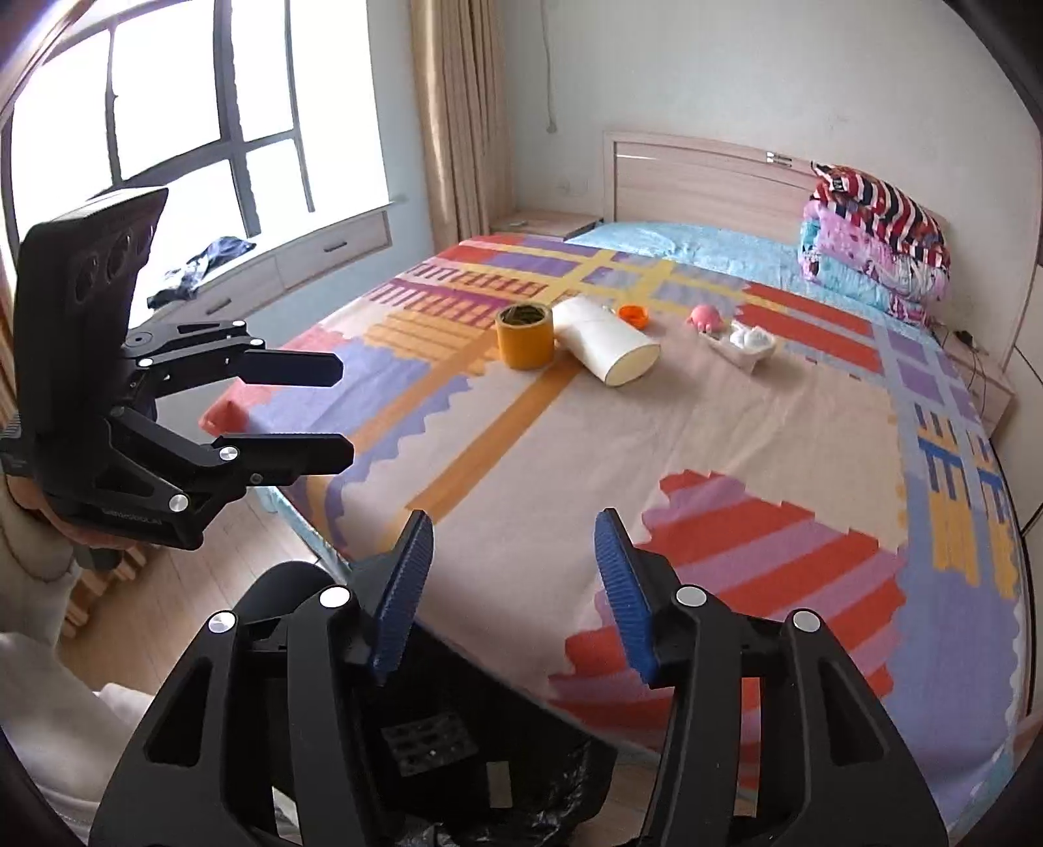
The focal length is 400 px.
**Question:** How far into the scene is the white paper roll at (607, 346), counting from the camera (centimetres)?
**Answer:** Close to 29.7cm.

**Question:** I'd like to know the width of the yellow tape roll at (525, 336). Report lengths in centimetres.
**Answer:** Maybe 4.7cm.

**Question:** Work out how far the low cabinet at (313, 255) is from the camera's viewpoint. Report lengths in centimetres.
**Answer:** Approximately 135.0cm.

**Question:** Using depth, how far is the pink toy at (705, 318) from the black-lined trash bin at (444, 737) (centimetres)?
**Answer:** They're about 50.1cm apart.

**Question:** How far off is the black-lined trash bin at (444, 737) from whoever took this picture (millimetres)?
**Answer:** Estimated at 323mm.

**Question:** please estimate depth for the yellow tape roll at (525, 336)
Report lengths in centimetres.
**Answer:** The depth is 31.0cm.

